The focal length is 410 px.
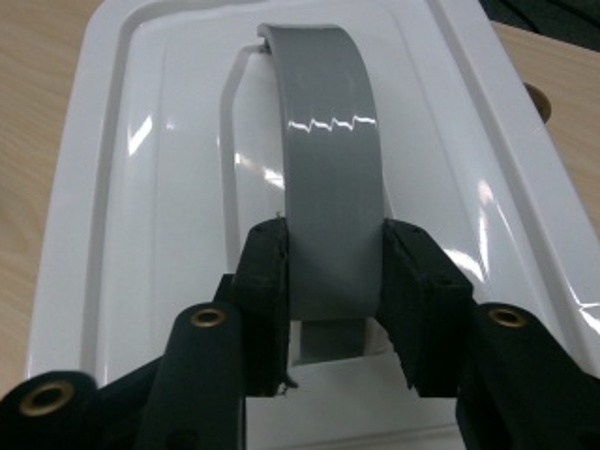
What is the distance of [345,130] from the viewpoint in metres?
0.106

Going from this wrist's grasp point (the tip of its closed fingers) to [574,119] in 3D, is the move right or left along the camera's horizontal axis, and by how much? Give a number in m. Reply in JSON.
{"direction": "right", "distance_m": 0.197}

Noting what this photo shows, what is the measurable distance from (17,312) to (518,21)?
1.435 metres

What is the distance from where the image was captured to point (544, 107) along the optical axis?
0.312m

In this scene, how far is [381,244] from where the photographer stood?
10.3 centimetres

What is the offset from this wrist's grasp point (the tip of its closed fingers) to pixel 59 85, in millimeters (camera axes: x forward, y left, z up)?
(235, 216, 127)

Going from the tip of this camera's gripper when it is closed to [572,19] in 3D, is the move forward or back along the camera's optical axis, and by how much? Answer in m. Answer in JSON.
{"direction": "forward", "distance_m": 1.090}

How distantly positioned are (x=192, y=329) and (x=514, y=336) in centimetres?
5.2

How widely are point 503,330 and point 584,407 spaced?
0.68 inches

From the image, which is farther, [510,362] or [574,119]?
[574,119]

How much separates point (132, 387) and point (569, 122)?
13.54 inches

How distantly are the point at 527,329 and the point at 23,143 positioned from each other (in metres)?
0.372

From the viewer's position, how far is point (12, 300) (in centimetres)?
26.5

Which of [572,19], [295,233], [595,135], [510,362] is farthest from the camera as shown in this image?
[572,19]

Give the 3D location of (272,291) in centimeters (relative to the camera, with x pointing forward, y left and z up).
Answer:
(7.3, 0.5, -1.2)

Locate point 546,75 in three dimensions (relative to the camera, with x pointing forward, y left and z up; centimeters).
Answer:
(32.3, -19.7, 11.9)

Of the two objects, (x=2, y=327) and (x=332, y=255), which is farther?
(x=2, y=327)

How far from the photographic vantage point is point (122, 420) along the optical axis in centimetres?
6.0

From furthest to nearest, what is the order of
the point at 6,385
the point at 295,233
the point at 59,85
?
the point at 59,85 > the point at 6,385 > the point at 295,233

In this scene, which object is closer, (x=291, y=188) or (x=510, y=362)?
(x=510, y=362)

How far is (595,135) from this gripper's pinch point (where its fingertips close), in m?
0.285

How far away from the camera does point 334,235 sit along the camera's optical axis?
0.101 meters

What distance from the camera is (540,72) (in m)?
0.325

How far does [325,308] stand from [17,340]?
0.241 meters

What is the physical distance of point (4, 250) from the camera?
0.281 meters

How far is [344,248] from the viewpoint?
0.334 ft

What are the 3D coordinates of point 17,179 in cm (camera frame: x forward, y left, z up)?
(30.8, 21.5, 3.5)
